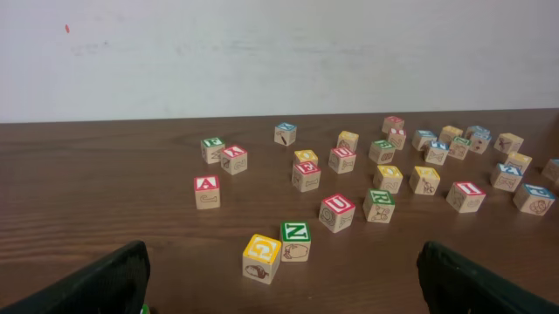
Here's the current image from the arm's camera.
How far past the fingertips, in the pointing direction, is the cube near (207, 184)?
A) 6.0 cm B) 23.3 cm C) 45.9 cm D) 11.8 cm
B
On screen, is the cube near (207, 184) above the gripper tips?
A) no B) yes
B
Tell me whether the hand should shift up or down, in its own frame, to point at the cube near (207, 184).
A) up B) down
B
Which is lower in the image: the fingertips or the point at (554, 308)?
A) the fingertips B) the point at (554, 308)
B
